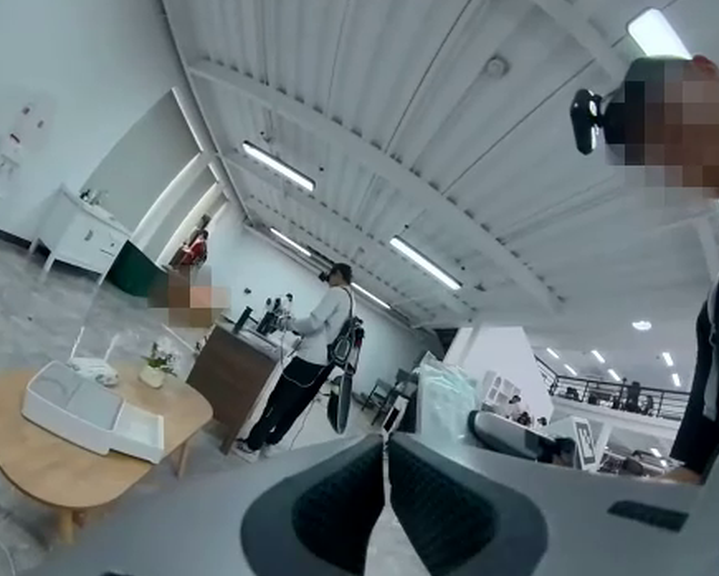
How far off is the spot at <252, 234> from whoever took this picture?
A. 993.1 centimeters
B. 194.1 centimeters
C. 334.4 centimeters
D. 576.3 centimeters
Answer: D.
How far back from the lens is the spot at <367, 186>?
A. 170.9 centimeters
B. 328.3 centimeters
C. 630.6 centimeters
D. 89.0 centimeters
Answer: B.
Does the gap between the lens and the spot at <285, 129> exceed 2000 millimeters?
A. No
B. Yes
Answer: B.
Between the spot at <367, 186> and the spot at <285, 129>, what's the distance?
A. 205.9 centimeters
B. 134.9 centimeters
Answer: B.
